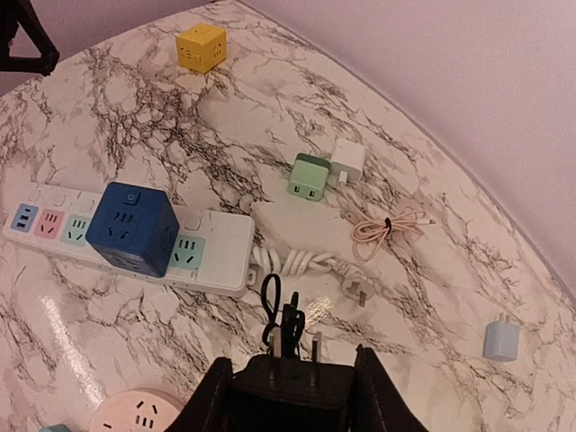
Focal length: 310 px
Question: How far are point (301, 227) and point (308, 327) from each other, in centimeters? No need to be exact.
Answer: Somewhere around 11 cm.

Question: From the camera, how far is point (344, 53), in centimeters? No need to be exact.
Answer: About 52 cm.

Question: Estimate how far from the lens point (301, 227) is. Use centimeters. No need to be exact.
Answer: Looks like 34 cm.

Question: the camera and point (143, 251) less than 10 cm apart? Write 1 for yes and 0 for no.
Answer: 0

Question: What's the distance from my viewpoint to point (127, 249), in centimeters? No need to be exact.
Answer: 22 cm or so.

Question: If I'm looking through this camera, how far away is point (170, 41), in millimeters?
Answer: Maybe 503 mm.

